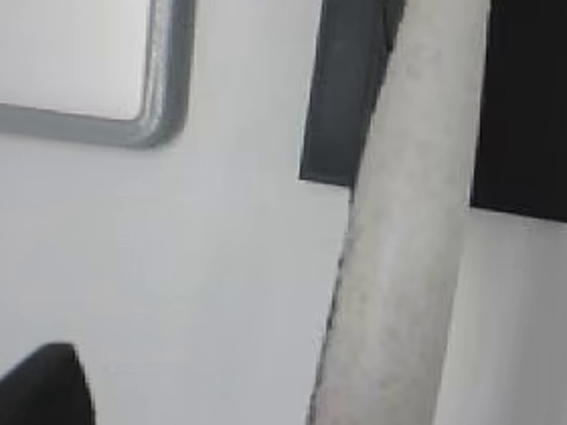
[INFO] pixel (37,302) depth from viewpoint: 31 centimeters
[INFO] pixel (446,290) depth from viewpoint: 15 centimeters
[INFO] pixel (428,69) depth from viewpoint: 14 centimeters
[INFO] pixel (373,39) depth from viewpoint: 27 centimeters
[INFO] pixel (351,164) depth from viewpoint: 28 centimeters
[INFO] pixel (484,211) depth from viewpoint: 28 centimeters
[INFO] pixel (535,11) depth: 27 centimeters
